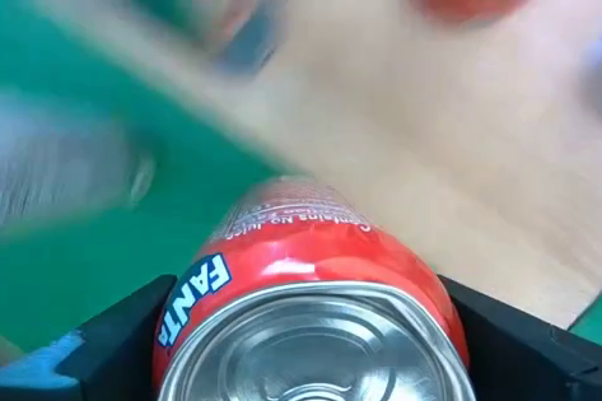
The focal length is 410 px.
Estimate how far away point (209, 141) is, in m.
0.277
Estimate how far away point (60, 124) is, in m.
0.181
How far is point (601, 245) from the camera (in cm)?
21.1
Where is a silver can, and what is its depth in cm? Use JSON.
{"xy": [317, 373], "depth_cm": 8.2}
